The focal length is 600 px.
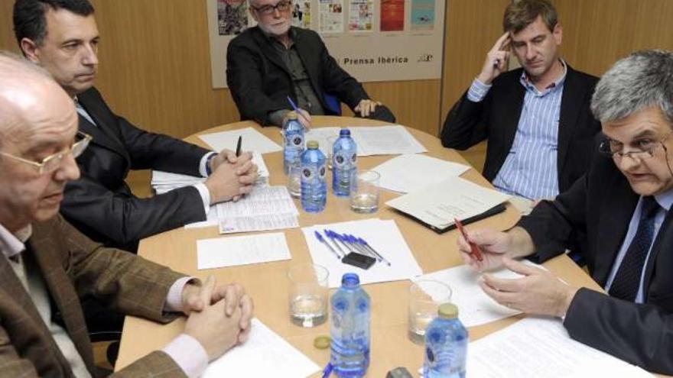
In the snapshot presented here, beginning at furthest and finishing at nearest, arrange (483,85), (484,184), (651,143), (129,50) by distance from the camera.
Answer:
(129,50) > (483,85) > (484,184) > (651,143)

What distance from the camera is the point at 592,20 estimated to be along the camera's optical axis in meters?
4.49

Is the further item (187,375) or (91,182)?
(91,182)

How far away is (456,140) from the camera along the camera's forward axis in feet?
8.94

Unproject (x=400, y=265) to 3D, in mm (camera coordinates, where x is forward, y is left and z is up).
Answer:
(1680, -178, -213)

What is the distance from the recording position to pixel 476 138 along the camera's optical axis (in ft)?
9.25

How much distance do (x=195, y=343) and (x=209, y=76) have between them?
3.27m

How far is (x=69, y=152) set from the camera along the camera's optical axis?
1225 millimetres

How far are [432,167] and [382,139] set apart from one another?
1.37 feet

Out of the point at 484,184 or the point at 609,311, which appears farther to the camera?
the point at 484,184

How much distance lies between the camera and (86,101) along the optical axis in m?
2.29

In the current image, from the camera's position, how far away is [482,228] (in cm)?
186

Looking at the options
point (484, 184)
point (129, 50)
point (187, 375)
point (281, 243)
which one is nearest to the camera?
point (187, 375)

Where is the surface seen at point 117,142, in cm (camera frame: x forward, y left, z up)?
(228, 83, 18)

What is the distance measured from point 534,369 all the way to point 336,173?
1094 millimetres

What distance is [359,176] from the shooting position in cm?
219

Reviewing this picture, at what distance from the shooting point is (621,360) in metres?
1.29

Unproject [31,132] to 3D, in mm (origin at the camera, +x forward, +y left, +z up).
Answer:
(1133, 572, 106)

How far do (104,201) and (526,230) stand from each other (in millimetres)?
1295

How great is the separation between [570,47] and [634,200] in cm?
348

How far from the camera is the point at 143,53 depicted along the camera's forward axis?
4.14 meters

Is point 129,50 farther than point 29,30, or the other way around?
point 129,50

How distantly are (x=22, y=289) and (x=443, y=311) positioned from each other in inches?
33.1
